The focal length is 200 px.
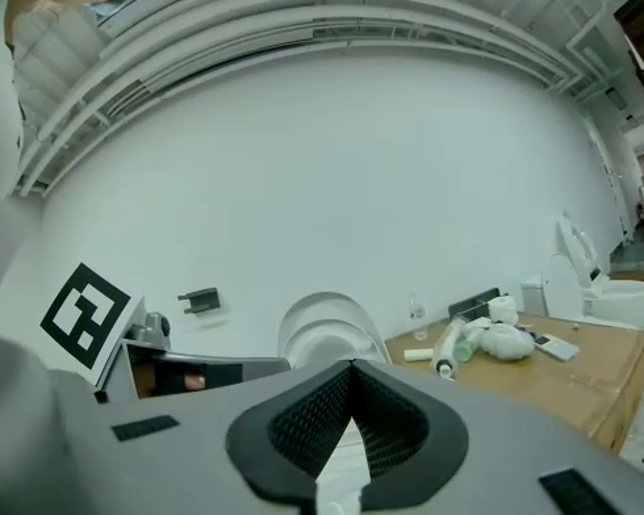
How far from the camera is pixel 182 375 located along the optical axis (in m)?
0.111

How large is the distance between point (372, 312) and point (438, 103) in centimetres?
140.9

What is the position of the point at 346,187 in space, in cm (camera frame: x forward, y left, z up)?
(94.4, -11.4, 34.8)

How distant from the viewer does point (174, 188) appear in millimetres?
988

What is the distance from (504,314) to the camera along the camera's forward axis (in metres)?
0.545

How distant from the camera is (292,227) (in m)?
0.934

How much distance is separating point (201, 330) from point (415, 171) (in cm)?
137.6

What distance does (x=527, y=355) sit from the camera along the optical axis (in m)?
0.339

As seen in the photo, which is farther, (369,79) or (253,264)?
(369,79)

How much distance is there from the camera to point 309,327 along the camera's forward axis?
1.936ft

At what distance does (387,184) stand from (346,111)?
523mm

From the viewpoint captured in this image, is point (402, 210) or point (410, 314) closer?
point (410, 314)

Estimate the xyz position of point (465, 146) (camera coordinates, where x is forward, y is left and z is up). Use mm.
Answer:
(950, -872, 713)

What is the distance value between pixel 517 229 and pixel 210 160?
6.092ft

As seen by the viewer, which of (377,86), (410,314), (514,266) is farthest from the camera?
(377,86)

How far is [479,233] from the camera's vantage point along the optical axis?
0.886m

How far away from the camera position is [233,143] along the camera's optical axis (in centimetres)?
100.0

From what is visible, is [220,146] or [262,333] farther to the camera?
[220,146]

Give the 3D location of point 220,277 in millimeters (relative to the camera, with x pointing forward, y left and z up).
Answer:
(926, 495, -95)

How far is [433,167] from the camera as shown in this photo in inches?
36.97

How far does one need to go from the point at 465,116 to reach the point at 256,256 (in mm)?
1599

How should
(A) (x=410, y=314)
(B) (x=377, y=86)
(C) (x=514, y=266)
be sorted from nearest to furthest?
(A) (x=410, y=314) < (C) (x=514, y=266) < (B) (x=377, y=86)

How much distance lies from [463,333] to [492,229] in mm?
706
